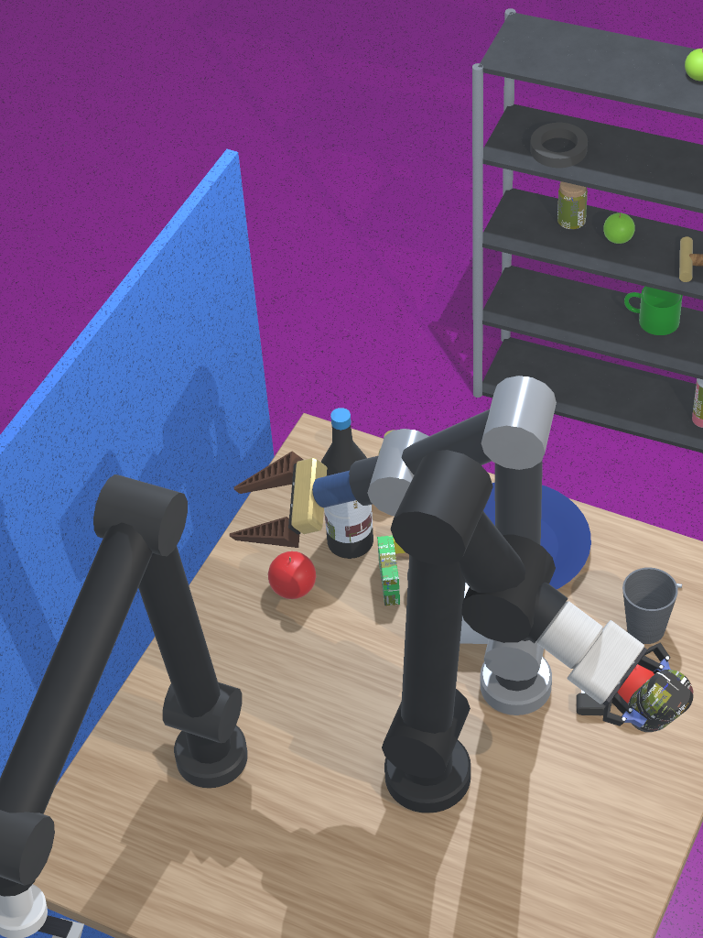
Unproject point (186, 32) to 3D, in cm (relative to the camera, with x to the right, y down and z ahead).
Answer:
(-46.5, -122.7, 546.2)

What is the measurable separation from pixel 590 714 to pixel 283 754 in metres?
0.47

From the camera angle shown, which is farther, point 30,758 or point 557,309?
point 557,309

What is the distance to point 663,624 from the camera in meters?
2.97

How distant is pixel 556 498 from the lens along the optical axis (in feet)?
10.46

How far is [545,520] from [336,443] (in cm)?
41.2

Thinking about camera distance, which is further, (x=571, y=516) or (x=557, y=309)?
(x=557, y=309)

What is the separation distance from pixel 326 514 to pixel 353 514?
0.05m

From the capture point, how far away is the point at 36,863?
7.373 ft

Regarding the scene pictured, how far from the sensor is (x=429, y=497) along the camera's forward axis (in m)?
2.34

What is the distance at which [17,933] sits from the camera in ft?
7.64

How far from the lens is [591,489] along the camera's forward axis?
14.021ft

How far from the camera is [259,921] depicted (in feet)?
8.95

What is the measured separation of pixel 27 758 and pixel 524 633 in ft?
2.18

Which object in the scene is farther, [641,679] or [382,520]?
[382,520]

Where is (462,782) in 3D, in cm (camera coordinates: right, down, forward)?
(16.2, 45.6, 282.1)

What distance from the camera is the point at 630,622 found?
9.795ft

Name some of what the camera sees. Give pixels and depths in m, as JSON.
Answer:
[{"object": "bottle", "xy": [349, 517], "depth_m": 3.074}, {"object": "plug", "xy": [588, 705], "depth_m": 2.915}]
